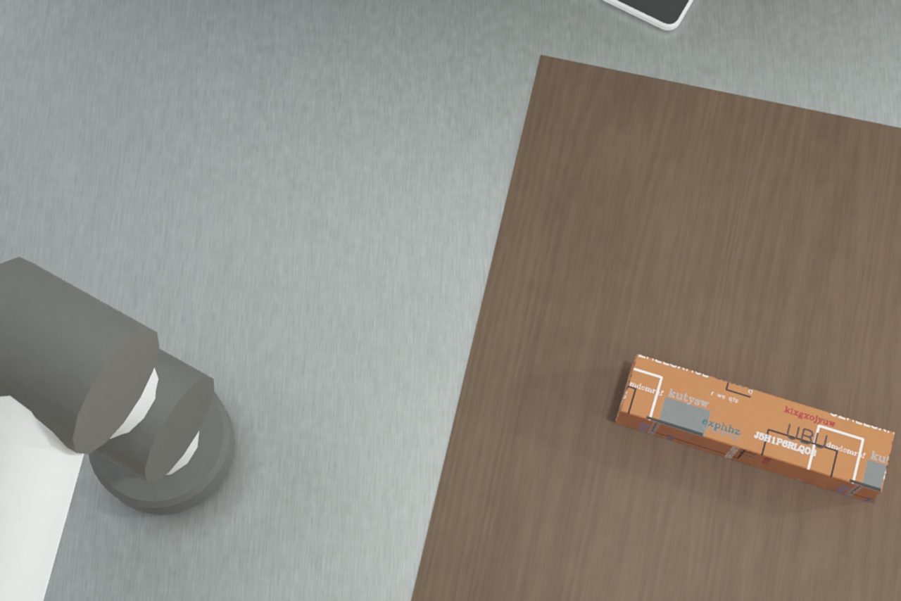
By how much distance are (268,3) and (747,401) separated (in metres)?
0.525

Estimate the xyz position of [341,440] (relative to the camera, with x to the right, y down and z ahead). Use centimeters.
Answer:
(-8.4, 10.7, 106.2)

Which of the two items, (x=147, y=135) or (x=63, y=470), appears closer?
(x=63, y=470)

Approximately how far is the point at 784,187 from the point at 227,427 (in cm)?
48.6

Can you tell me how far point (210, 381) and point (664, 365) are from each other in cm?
34.1

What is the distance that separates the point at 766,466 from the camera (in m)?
1.042

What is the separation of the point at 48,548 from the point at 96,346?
0.122 meters

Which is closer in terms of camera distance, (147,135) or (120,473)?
(120,473)

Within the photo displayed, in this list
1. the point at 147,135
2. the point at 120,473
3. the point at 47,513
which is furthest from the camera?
the point at 147,135

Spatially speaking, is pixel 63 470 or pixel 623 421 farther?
pixel 623 421

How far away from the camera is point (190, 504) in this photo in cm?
103.1

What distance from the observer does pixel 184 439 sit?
0.940m

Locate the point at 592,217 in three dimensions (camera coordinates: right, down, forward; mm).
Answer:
(115, -67, 1121)

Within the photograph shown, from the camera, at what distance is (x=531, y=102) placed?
115.6 cm

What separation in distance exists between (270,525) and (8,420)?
32.1 centimetres

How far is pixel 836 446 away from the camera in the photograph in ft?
3.349

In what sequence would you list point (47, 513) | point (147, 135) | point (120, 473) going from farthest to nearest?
point (147, 135), point (120, 473), point (47, 513)

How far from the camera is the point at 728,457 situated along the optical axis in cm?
105.3

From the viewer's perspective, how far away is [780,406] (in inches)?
40.59

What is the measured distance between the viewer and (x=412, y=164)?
113.9cm

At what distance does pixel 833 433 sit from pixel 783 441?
0.126 ft

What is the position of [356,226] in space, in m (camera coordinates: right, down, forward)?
(-0.076, -0.059, 1.121)

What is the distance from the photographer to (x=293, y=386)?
1076 millimetres
